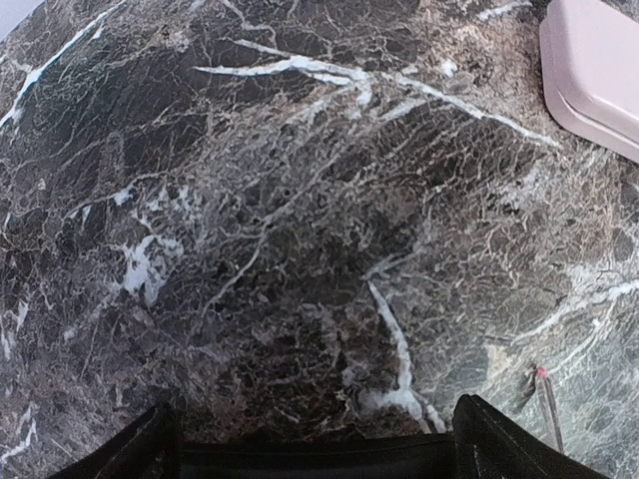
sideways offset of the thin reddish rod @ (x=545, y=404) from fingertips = 10 centimetres to the right
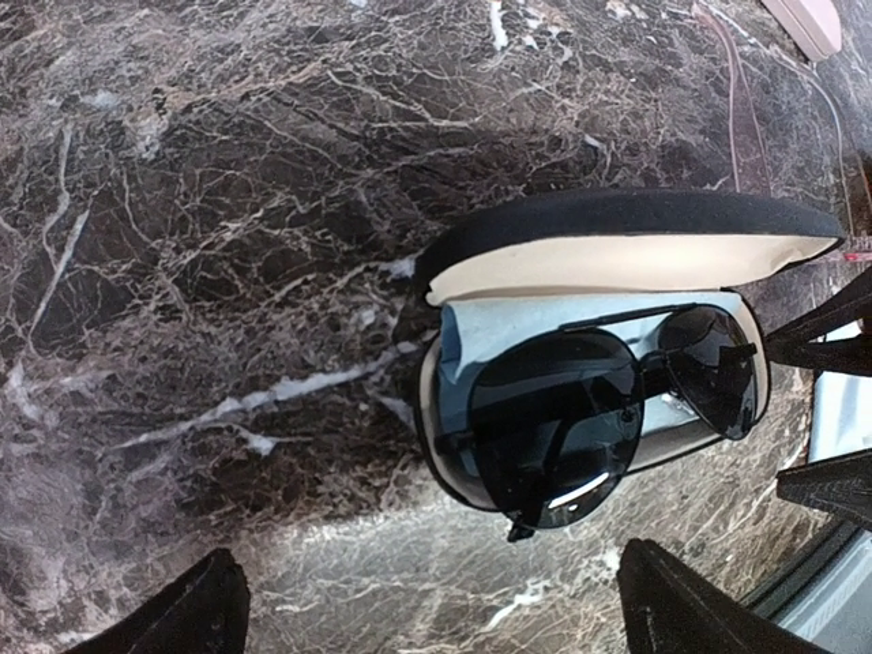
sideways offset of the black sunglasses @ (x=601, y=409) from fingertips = 5 centimetres to the right
